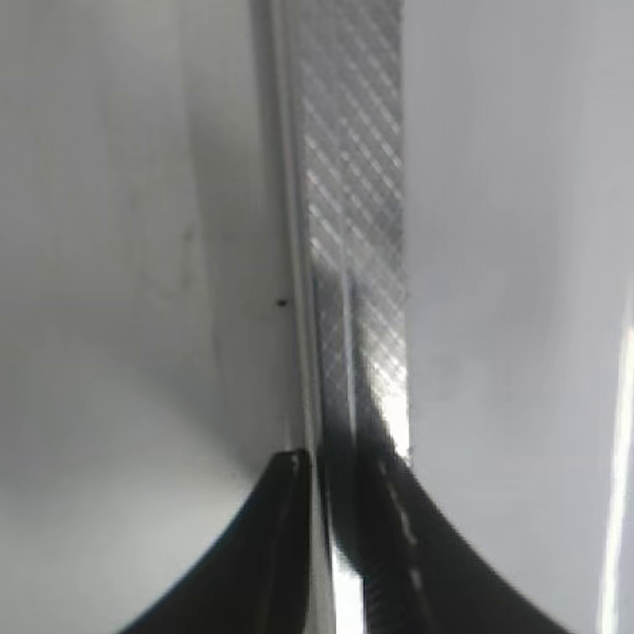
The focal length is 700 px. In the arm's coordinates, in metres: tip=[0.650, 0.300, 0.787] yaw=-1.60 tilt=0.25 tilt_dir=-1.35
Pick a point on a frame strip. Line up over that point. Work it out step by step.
Frame strip: pixel (351, 170)
Going straight down, the gripper lands at: (329, 525)
Error right in the image ≈ 0.001 m
Error up in the image ≈ 0.059 m
Image right, in the arm's axes = (cos(yaw), sin(yaw)) = (cos(-1.60), sin(-1.60)) = (-0.029, -1.000)
Image up, in the arm's axes = (-sin(yaw), cos(yaw)) = (1.000, -0.029)
Move = error right × image right + error up × image up = 0.001 × (-0.029, -1.000) + 0.059 × (1.000, -0.029) = (0.059, -0.003) m
Target = tip + move = (0.650, 0.300) + (0.059, -0.003) = (0.709, 0.297) m
Distance to move = √(0.059² + (-0.003)²) = 0.059 m
Lined up before moving (within 0.02 m)? 0.059 ≥ 0.02, so no
